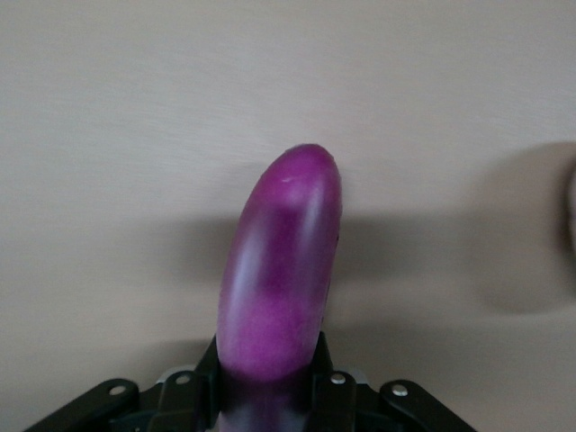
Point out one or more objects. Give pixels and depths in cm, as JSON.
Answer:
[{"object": "eggplant", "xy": [280, 270], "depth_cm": 11.5}]

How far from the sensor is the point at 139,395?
0.112 meters

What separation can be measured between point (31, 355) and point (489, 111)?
23.8 centimetres

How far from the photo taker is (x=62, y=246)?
15.5 centimetres

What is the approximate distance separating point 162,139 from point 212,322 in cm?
8.6

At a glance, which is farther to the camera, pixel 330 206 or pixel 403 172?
pixel 403 172

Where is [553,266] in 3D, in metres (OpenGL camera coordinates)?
(0.127, -0.023, -0.167)

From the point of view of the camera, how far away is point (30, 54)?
14.8 cm

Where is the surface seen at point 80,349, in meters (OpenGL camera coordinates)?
(-0.097, -0.060, -0.160)

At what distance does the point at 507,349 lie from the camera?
16.9 cm

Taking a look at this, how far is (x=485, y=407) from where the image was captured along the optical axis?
0.172m

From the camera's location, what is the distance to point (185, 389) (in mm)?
110

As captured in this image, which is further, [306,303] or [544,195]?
[544,195]

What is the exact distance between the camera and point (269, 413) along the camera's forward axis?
0.388ft

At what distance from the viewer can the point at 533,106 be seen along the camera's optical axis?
15.9 centimetres

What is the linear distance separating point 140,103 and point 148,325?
3.93 inches

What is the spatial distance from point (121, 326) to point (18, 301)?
4.7 cm
